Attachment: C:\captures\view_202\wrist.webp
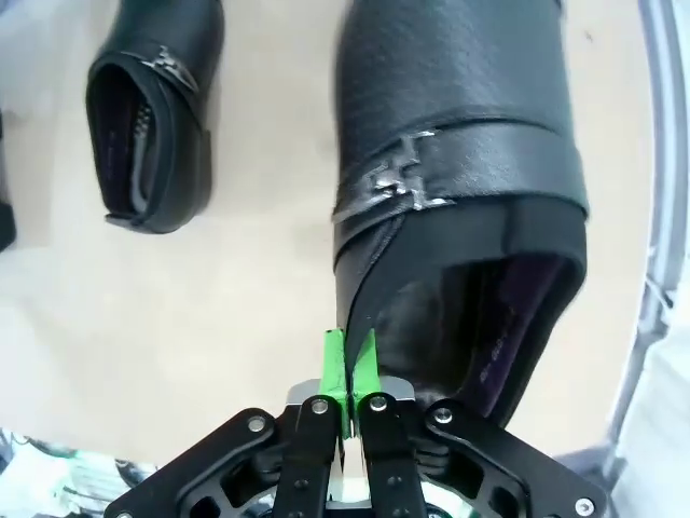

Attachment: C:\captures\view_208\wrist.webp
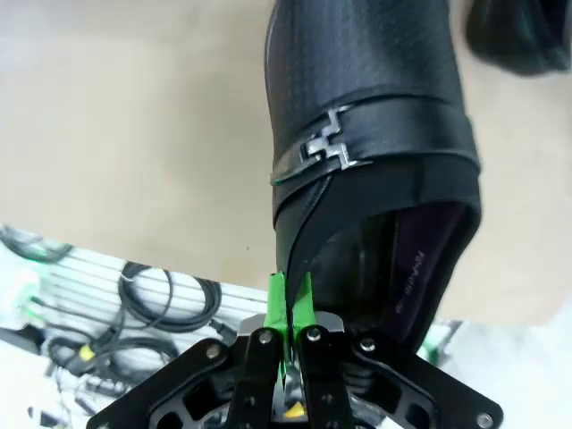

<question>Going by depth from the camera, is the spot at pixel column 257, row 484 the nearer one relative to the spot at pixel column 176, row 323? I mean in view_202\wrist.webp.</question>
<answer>Yes</answer>
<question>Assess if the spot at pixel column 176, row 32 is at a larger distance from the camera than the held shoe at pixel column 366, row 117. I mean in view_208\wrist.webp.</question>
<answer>Yes</answer>
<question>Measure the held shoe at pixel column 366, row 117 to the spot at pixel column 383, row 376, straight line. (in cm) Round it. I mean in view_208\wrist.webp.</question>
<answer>They're about 8 cm apart.</answer>
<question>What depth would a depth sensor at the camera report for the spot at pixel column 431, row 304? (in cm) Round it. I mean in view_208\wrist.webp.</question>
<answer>Close to 11 cm.</answer>
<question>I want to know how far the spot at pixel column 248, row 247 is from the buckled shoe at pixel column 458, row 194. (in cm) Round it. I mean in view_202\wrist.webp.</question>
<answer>Roughly 27 cm.</answer>
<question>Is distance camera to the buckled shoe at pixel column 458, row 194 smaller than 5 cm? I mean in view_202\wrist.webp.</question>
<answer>No</answer>
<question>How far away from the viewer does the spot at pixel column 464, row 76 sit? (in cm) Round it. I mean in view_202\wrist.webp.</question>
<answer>It's about 9 cm away.</answer>
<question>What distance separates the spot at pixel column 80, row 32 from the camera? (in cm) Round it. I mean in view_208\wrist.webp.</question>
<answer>The camera is 21 cm from the spot at pixel column 80, row 32.</answer>
